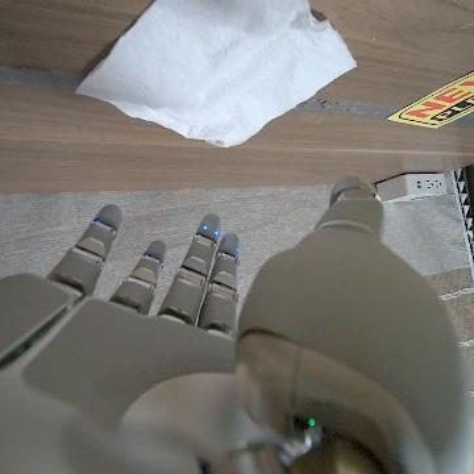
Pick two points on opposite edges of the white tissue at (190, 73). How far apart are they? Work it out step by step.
Real size ≈ 18.4 cm
Edge pixels: (91, 73), (342, 73)
Size in the image = 342 - 91 = 251 px
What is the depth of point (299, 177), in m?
0.538
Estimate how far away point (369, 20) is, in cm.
18.4
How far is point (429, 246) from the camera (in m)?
0.719
